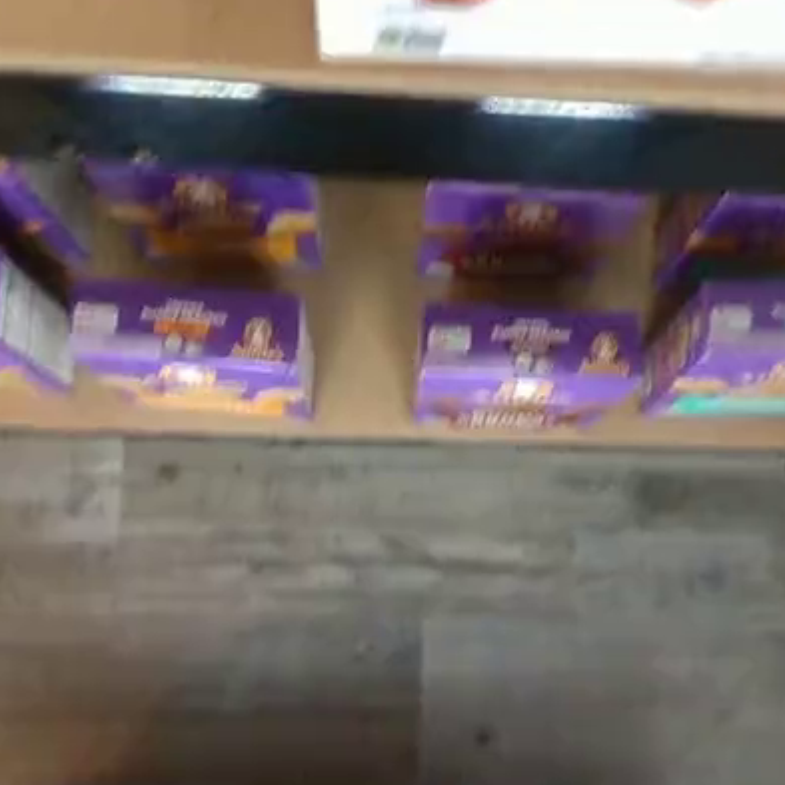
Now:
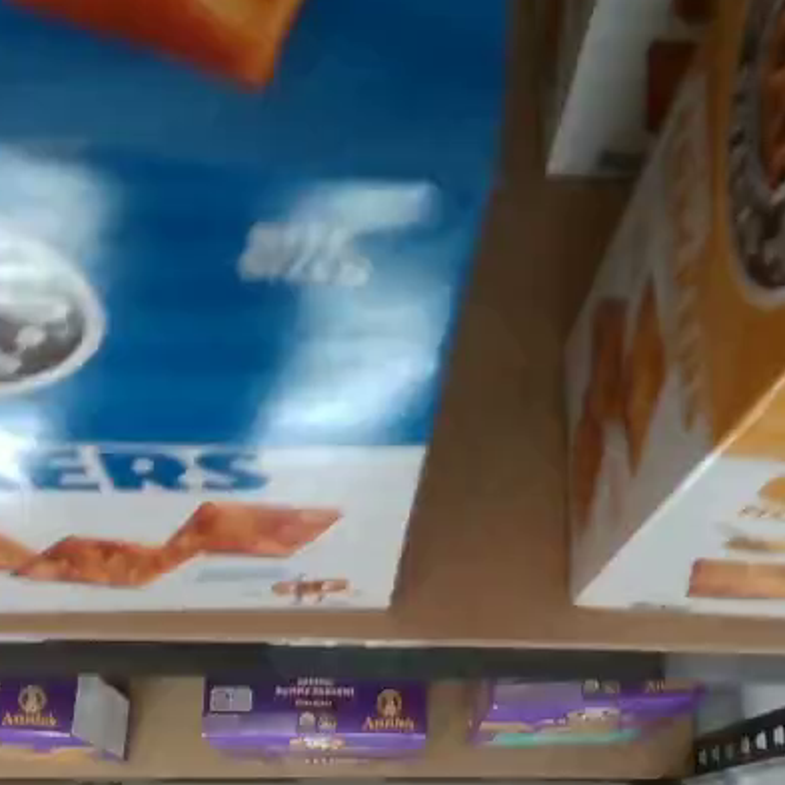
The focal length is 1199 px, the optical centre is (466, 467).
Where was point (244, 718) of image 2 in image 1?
[463, 357]
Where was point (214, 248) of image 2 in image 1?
out of view
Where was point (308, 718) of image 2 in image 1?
[524, 360]
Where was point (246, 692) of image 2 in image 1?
[465, 331]
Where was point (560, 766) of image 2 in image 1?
[729, 435]
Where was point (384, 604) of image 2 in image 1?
out of view
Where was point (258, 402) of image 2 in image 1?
out of view
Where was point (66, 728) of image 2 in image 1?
[291, 359]
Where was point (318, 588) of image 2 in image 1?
out of view
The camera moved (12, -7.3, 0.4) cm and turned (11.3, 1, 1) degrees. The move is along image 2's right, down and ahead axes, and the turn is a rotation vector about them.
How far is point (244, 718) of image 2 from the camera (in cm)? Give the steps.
Match in image 1: (463, 357)
Lens distortion: small
Corrected for the turn = (463, 357) rotated by (-11.3, -1, -1) degrees = (442, 595)
Disparity in x = 442 - 244 = 198 px
Pixels from centre = 442 - 466 = -24 px
Depth = (focal length * move right - pixels from centre * move ahead) / disparity = (1199 * 12 - (-24) * 0.4) / 198 = (14388 - (-9.6)) / 198 = 14397.6 / 198 = 72.7 cm
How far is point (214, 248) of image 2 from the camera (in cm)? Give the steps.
Match in image 1: out of view, so can't triangulate
Depth ~ 12.6 cm
